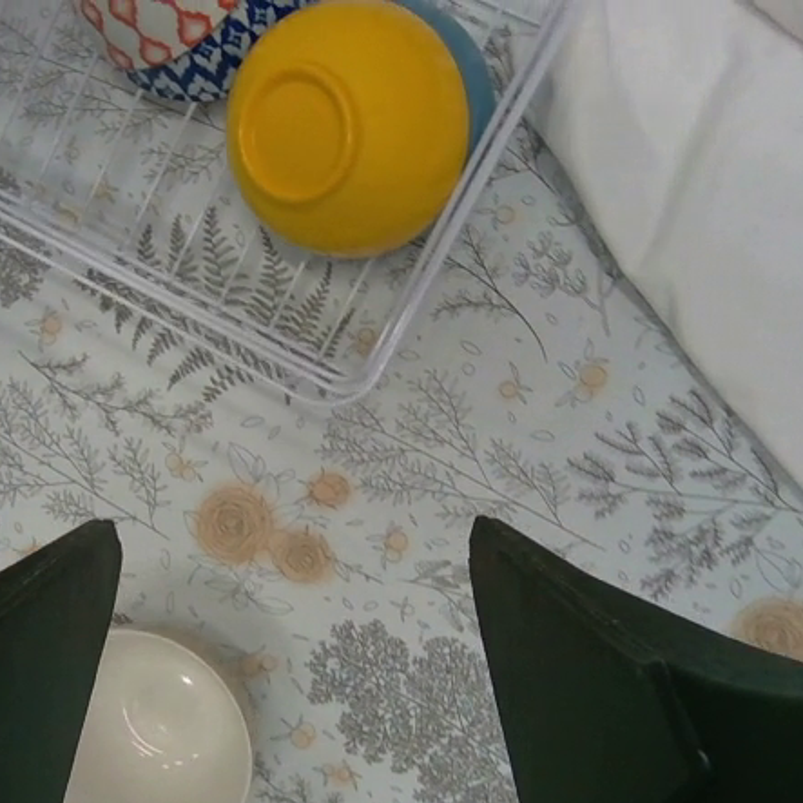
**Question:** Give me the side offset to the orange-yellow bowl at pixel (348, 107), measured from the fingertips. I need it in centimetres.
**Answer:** 1.9 cm right

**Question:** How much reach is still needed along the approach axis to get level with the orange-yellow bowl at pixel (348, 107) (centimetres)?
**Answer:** About 19.1 cm

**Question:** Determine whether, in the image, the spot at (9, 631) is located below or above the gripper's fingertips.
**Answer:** Below

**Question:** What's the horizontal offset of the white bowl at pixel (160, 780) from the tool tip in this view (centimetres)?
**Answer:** 7.6 cm left

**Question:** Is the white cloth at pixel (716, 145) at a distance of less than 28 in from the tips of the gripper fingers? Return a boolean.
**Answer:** True

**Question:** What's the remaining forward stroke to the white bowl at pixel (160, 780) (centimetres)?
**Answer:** About 2.7 cm

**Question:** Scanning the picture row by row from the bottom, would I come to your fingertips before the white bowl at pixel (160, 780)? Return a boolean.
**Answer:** False

